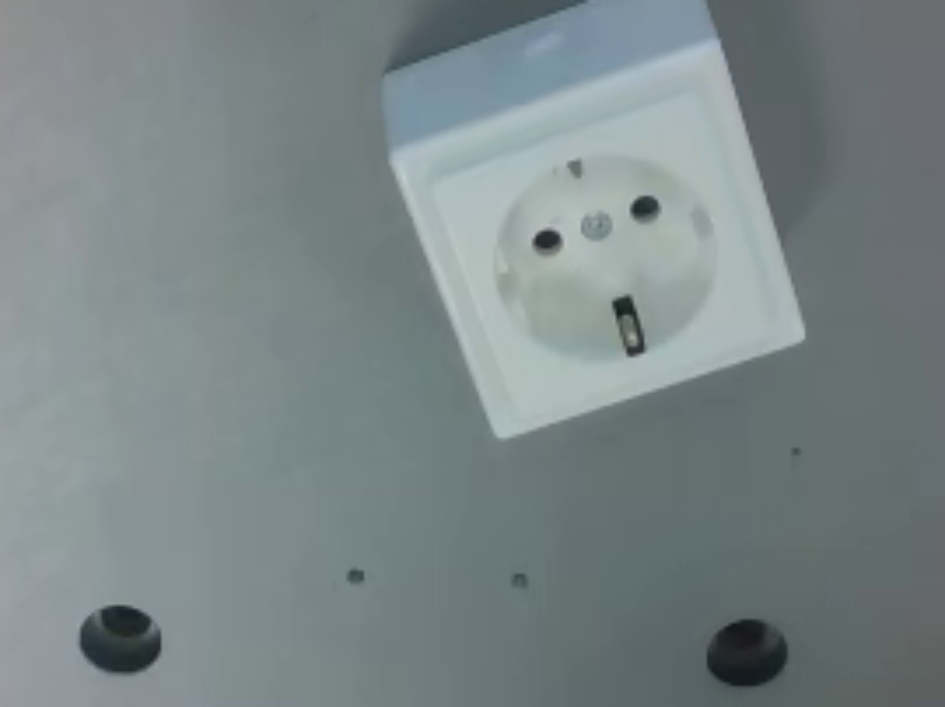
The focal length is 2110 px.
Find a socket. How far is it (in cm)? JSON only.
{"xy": [572, 162], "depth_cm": 37.0}
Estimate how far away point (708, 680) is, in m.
0.478
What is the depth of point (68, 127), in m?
0.415
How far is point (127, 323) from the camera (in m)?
0.435
